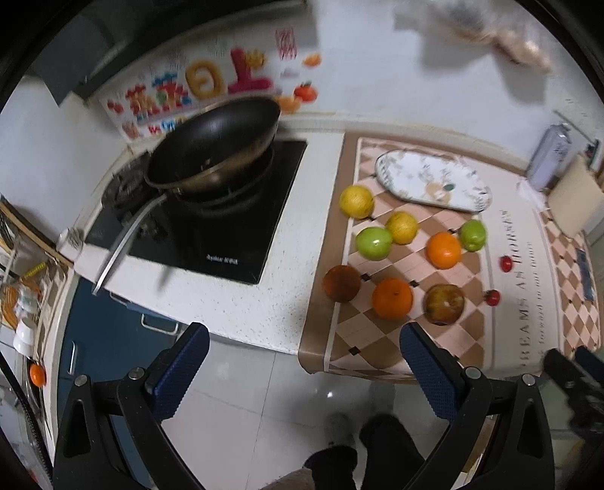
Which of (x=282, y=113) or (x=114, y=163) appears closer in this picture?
(x=282, y=113)

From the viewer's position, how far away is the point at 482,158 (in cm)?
47.3

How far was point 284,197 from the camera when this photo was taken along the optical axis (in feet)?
1.531

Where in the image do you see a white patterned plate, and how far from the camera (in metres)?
[434,181], 0.439 metres

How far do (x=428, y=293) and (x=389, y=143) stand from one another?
40.2 cm

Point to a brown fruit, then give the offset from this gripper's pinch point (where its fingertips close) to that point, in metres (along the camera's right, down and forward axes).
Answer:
(342,283), offset (0.055, 0.004, 0.195)

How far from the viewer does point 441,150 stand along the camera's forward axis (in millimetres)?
497

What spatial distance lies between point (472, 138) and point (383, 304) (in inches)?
21.99

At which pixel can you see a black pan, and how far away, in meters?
[211,143], 0.495 meters

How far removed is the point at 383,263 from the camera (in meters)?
0.376

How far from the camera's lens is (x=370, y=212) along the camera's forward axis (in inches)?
15.87

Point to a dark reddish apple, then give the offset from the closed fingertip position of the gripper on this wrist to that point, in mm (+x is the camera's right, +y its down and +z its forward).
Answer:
[444,303], offset (200, 34, 149)

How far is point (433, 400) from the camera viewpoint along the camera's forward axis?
0.070m

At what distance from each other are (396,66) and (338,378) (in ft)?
3.827

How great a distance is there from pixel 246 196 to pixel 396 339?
0.398 meters

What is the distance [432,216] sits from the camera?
406mm

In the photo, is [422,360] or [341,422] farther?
[341,422]

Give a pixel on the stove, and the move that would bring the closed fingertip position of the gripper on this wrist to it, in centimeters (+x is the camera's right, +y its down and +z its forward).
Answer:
(227, 241), offset (-14.8, -6.2, 30.2)

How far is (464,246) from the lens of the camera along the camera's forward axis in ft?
1.167

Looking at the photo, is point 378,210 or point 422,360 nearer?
point 422,360

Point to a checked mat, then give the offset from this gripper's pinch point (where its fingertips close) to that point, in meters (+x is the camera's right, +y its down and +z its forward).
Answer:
[362, 339], offset (0.089, 0.091, 0.192)

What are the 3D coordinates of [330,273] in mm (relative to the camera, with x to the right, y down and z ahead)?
(39, 26, 334)

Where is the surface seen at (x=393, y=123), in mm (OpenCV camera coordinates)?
(237, -351, 506)
